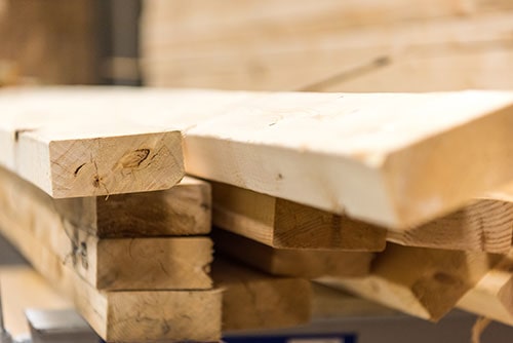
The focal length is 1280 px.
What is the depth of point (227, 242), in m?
1.180
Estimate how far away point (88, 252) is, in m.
1.015
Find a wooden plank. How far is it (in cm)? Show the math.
Location: (419, 279)
Edges: (320, 281), (499, 259)
Apparent size = √((499 − 320)² + (281 − 259)²) = 180 px
True size ≈ 15.0 cm
Depth = focal length × true size ÷ apparent size = 1280 × 15.0 ÷ 180 = 106.7 cm
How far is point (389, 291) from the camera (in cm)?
110.2
